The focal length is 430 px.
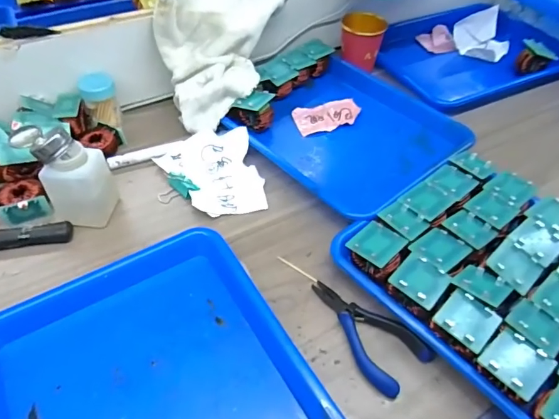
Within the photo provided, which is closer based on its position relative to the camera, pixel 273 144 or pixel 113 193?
pixel 113 193

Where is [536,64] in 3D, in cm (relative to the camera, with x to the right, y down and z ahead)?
(44.7, -25.3, 74.9)

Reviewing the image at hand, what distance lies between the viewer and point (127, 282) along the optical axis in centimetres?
43.5

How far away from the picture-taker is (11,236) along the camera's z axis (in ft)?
1.566

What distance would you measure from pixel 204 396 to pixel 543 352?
28.8 centimetres

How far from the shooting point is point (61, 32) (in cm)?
54.8

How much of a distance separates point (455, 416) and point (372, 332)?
97mm

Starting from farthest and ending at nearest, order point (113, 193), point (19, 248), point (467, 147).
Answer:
point (467, 147)
point (113, 193)
point (19, 248)

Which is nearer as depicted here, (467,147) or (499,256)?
(499,256)

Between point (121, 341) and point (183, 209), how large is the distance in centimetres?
17.9

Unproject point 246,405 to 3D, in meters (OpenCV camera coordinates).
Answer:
(-0.028, 0.169, 0.371)

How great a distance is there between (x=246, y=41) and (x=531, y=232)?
0.435 meters

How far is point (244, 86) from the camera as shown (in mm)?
609

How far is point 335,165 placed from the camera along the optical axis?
58.2cm

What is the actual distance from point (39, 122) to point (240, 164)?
0.265 metres

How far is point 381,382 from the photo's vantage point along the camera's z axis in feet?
1.267

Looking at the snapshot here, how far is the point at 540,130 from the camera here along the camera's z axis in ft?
2.183

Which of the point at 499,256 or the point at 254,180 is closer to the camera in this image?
the point at 499,256

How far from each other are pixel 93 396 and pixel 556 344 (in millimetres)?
402

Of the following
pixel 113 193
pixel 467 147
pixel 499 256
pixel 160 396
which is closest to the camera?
pixel 160 396

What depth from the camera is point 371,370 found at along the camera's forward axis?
391mm

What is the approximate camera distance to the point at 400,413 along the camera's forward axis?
0.375 metres

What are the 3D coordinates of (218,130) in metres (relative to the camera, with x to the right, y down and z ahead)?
(-0.087, -0.111, 0.606)
